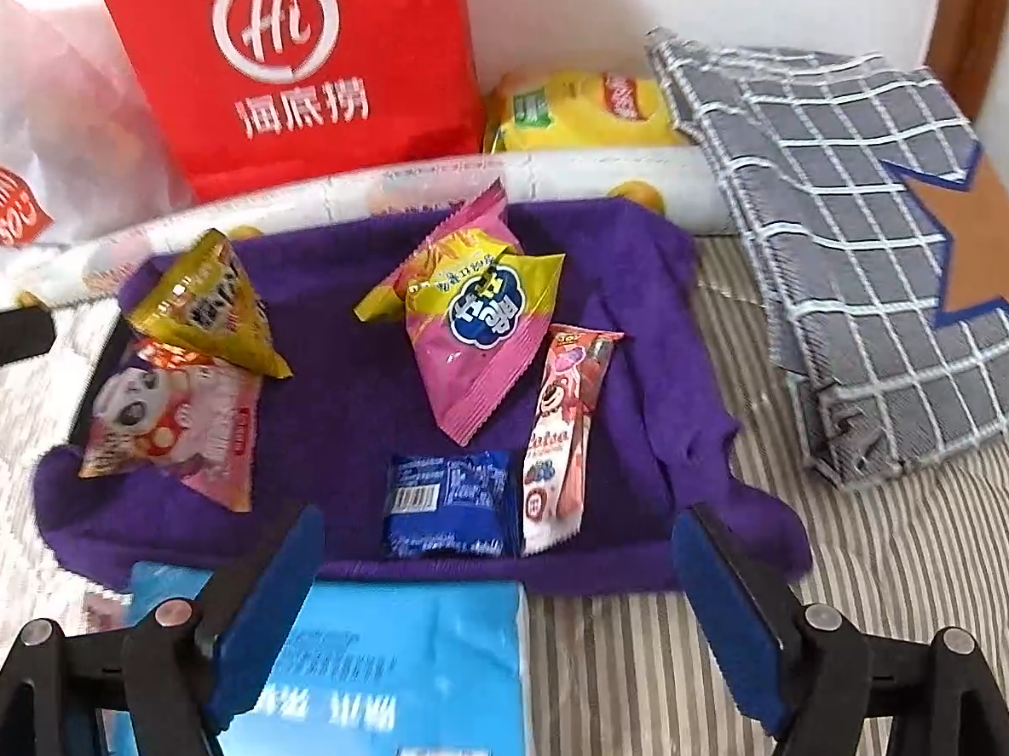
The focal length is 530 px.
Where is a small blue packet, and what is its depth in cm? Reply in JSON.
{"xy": [450, 505], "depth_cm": 20.8}
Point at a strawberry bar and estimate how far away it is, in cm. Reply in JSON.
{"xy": [563, 420], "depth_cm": 21.8}
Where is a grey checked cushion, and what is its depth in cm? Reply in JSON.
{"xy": [854, 249], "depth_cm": 24.8}
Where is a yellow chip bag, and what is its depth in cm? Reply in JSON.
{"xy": [581, 109], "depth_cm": 34.5}
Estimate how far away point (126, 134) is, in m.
0.308
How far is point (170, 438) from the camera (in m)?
0.213
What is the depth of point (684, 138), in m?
0.334
